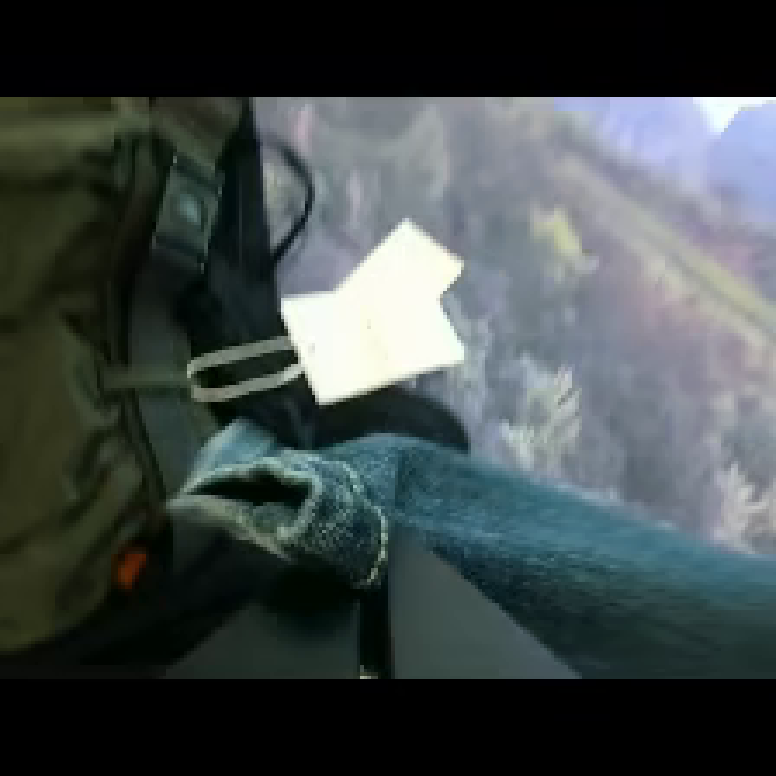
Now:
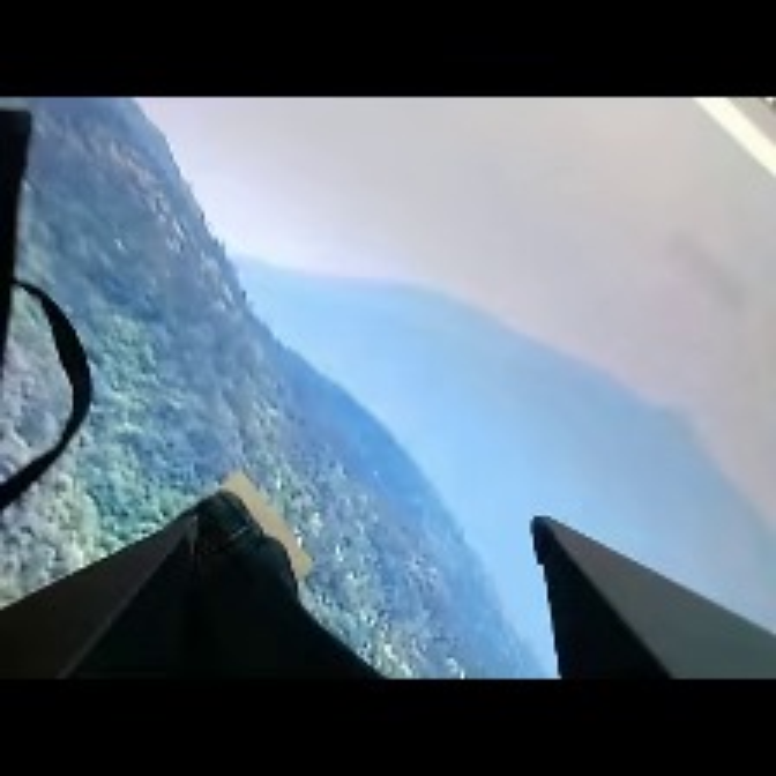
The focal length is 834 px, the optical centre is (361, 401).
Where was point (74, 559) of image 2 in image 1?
[334, 267]
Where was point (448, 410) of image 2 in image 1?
[554, 145]
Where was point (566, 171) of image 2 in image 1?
out of view
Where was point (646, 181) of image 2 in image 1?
out of view
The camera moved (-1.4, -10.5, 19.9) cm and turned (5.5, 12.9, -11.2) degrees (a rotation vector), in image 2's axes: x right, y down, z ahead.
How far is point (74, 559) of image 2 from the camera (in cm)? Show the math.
In image 1: (334, 267)
Lens distortion: small
With the camera's turn undone = (334, 267) rotated by (-5.5, -12.9, 11.2) degrees = (164, 324)
Shift in y = 324 - 559 = -235 px
Pixels from centre = 324 - 401 = -77 px
Depth = (focal length × move down - pixels from centre × move ahead) / shift = (834 × (-10.5) - (-77) × 19.9) / (-235) = (-8757 - (-1532.3)) / (-235) = -7224.7 / (-235) = 30.7 cm
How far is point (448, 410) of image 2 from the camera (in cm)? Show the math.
In image 1: (554, 145)
Lens distortion: small
With the camera's turn undone = (554, 145) rotated by (-5.5, -12.9, 11.2) degrees = (397, 259)
Shift in y = 259 - 410 = -151 px
Pixels from centre = 259 - 401 = -142 px
Depth = (focal length × move down - pixels from centre × move ahead) / shift = (834 × (-10.5) - (-142) × 19.9) / (-151) = (-8757 - (-2825.8)) / (-151) = -5931.2 / (-151) = 39.3 cm
